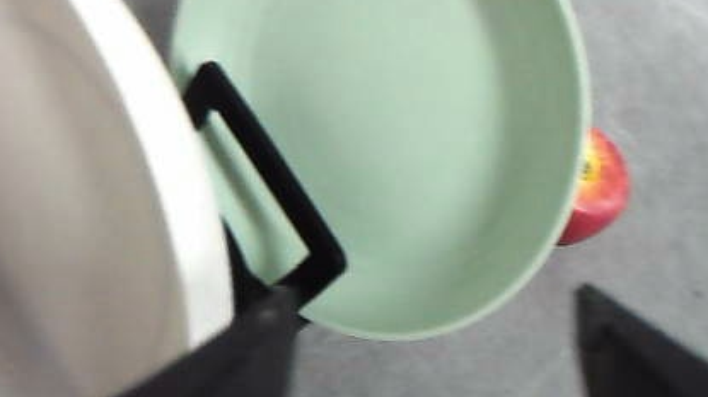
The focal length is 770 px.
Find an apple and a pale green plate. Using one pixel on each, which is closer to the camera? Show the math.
Apple: at (603, 181), depth ≈ 43.6 cm
Pale green plate: at (386, 17), depth ≈ 32.8 cm
Compare the depths: 32.8 < 43.6
Answer: pale green plate
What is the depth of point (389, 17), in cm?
32.8
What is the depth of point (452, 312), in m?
0.316
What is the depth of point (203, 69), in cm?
33.3
